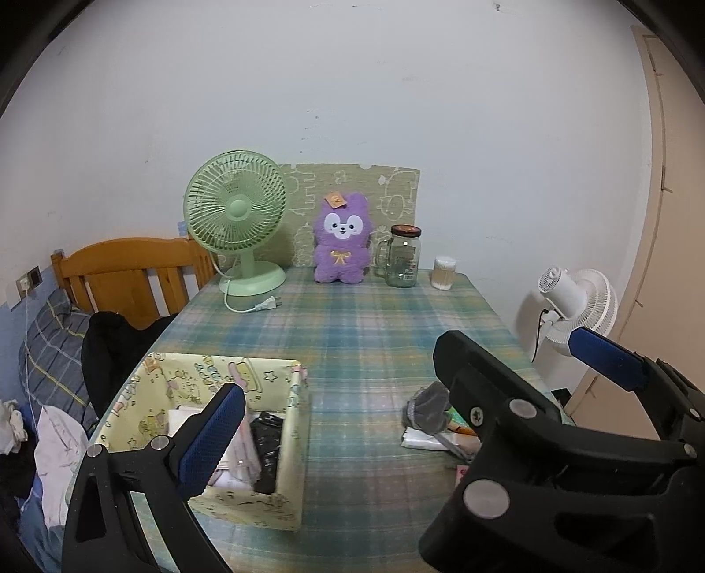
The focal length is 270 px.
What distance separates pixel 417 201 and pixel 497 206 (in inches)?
9.58

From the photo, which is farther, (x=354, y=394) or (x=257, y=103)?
(x=257, y=103)

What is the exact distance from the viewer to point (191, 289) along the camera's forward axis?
754mm

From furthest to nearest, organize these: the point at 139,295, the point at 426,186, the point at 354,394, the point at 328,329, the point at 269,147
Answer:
the point at 139,295, the point at 426,186, the point at 269,147, the point at 328,329, the point at 354,394

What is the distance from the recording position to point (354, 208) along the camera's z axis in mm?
625

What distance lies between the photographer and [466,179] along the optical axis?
0.624 m

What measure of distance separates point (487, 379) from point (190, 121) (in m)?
0.839

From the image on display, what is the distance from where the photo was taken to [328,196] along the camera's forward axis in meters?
0.624

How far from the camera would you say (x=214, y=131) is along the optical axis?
530 mm

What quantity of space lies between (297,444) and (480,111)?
808mm

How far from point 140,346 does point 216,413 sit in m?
0.912

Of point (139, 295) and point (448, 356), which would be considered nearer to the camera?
point (448, 356)

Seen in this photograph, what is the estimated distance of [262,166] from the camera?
445mm

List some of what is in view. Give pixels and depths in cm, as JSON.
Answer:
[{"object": "plaid tablecloth", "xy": [361, 326], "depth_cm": 50.3}, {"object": "yellow cartoon-print box", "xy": [291, 423], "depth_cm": 20.5}]

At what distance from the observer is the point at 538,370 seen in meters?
1.003

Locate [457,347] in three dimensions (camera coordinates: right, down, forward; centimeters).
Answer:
(3.4, 1.3, 8.5)

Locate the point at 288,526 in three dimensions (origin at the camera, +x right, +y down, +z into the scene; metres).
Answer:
(-0.059, 0.192, 0.177)

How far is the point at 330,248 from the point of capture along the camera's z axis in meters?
0.619
